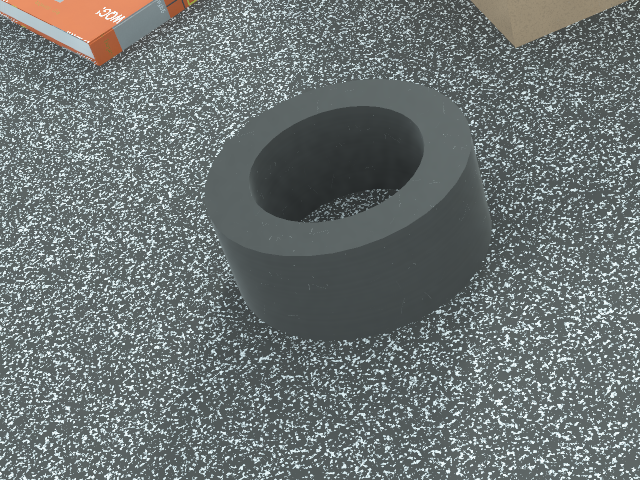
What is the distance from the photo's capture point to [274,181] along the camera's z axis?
59.4 centimetres

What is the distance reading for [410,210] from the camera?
525 millimetres

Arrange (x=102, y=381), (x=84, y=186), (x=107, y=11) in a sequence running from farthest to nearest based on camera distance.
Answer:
(x=107, y=11) → (x=84, y=186) → (x=102, y=381)

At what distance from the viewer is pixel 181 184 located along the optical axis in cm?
66.1

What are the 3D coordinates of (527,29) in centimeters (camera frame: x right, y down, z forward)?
(10.4, -10.5, 67.0)

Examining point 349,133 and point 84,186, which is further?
point 84,186

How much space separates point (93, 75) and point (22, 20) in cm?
9.6

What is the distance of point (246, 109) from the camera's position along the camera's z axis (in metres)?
0.70

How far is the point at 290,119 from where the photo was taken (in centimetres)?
59.3

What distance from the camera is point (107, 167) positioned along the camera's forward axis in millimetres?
689

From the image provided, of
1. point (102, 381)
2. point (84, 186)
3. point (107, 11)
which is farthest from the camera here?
point (107, 11)

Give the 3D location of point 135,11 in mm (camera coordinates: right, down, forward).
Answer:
(-106, -132, 772)

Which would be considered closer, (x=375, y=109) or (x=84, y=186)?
(x=375, y=109)

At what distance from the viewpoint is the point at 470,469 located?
1.588ft

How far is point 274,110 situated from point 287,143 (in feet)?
0.06

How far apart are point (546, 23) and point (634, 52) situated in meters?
0.05

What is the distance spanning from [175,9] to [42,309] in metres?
0.24

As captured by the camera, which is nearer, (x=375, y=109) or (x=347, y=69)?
(x=375, y=109)

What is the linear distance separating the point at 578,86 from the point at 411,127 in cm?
10.8

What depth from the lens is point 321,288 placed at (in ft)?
1.74

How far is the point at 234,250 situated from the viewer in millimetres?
545

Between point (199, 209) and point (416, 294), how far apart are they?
5.72 inches

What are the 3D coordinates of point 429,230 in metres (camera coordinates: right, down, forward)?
(0.043, -0.004, 0.527)
